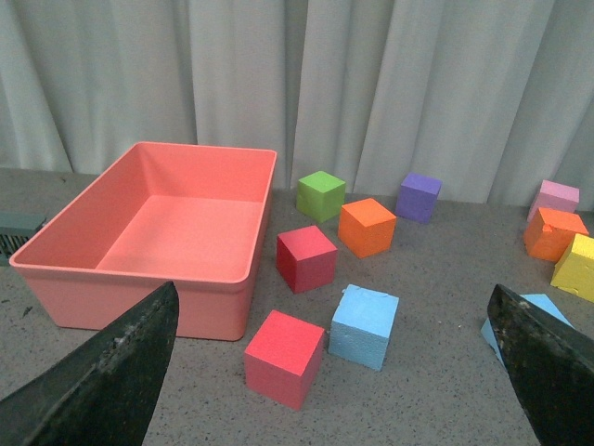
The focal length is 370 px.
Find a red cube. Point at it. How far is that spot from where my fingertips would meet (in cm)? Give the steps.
Where the fingertips would meet: at (333, 295), depth ~ 10.2 cm
Red cube: at (283, 353), depth ~ 34.4 cm
Forward = object depth - fingertip depth = 34.4 - 10.2 = 24.2 cm
Right of the fingertips ~ -2.2 cm
Down from the fingertips ~ 9.7 cm
Total distance = sqrt(forward**2 + right**2 + down**2) = sqrt(24.2**2 + (-2.2)**2 + 9.7**2) = 26.2 cm
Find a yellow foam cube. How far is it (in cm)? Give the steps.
Location: (574, 269)
Edges: (571, 293), (587, 237)
Apparent size = sqrt((587 - 571)**2 + (293 - 237)**2) = 58 px
Actual size ~ 8.2 cm
Distance = focal length * actual size / apparent size = 370 * 8.2 / 58 = 52.3 cm
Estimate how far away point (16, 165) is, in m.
0.751
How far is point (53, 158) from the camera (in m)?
0.731
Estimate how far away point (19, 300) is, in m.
0.456
